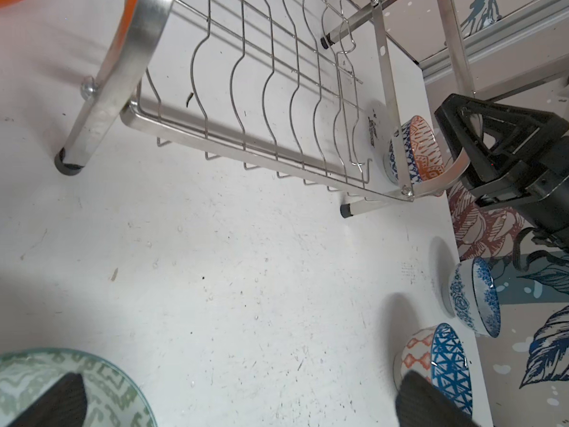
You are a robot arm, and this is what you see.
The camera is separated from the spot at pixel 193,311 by 0.23 m.
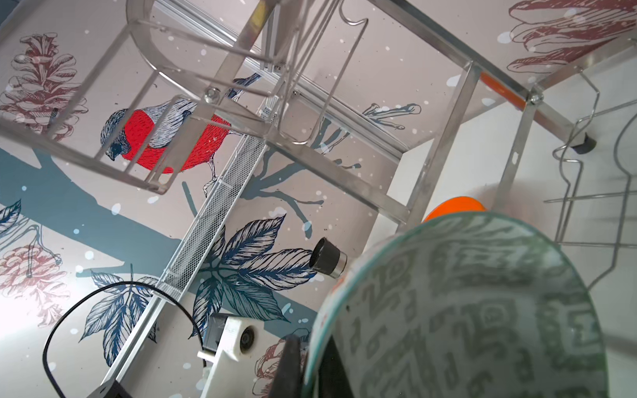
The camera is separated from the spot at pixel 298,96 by 0.69 m.
